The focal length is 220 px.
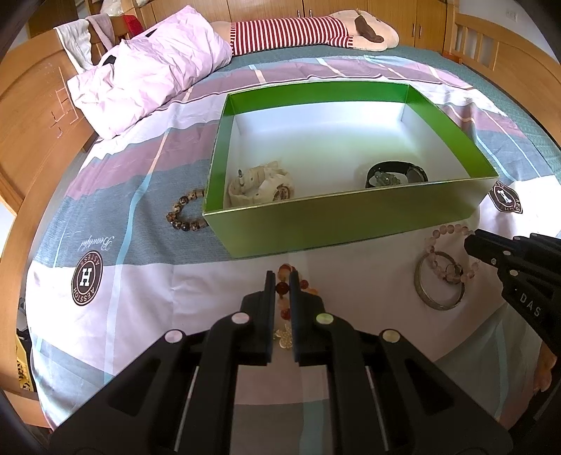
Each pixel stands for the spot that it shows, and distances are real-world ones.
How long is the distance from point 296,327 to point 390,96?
13.41 inches

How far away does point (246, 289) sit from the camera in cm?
18.0

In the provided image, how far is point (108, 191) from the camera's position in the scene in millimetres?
287

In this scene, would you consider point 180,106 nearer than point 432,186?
No

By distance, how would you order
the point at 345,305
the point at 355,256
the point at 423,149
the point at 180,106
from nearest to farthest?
the point at 345,305 → the point at 355,256 → the point at 423,149 → the point at 180,106

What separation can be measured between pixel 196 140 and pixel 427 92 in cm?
56.0

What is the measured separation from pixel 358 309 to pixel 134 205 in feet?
0.998

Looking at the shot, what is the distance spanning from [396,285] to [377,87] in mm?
272

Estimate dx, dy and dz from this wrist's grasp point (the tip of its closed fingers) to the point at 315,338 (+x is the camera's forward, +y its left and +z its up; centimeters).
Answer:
(-5.9, -1.3, -0.8)

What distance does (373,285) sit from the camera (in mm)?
169

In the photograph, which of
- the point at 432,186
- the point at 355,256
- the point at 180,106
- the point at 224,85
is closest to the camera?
the point at 432,186

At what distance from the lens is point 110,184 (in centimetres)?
29.7

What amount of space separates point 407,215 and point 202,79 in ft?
2.265

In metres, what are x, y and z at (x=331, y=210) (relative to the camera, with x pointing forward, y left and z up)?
(0.147, -0.035, 0.009)

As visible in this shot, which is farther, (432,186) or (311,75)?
(311,75)

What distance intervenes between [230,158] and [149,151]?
0.726ft

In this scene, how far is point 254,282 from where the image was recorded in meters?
0.183

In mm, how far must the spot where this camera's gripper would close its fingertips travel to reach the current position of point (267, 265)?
62

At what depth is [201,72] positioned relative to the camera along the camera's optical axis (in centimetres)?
51.4

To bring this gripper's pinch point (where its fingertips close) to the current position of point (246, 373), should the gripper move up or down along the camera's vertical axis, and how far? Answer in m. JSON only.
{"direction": "down", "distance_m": 0.085}

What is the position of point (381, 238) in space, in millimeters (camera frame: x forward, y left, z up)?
(192, -97, -15)

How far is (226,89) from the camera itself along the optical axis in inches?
17.83

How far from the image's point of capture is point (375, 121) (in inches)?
11.64

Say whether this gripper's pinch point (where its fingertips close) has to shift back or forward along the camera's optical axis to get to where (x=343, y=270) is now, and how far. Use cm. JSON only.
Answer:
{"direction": "forward", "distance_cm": 4.9}

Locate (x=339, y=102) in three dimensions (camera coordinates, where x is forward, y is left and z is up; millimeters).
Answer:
(271, -87, 176)

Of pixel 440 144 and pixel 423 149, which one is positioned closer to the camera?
pixel 440 144

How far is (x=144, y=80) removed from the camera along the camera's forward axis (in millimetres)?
402
